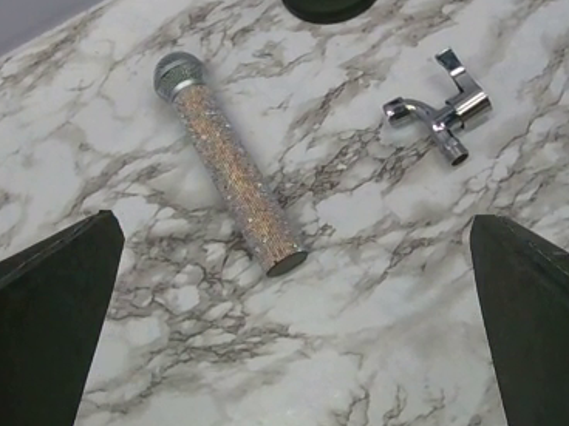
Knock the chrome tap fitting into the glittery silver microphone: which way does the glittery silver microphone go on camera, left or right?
left
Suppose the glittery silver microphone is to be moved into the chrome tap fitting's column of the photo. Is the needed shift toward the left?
no
